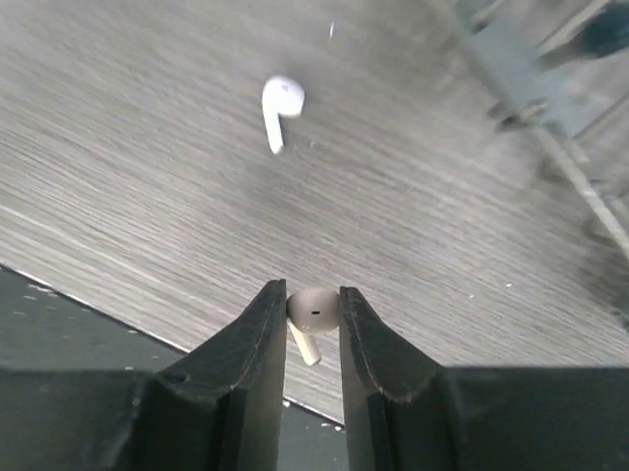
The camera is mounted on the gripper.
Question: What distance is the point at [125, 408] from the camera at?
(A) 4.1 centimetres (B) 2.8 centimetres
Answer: A

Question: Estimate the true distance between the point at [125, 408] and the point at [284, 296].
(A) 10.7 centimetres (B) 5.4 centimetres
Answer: A

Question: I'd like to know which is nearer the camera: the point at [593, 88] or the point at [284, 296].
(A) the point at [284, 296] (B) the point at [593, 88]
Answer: A

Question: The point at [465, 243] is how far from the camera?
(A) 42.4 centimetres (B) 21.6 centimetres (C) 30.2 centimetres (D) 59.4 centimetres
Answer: B

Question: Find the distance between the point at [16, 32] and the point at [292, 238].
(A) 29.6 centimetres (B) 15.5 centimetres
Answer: B

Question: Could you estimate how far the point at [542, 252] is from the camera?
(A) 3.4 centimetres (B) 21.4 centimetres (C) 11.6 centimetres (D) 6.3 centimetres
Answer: B

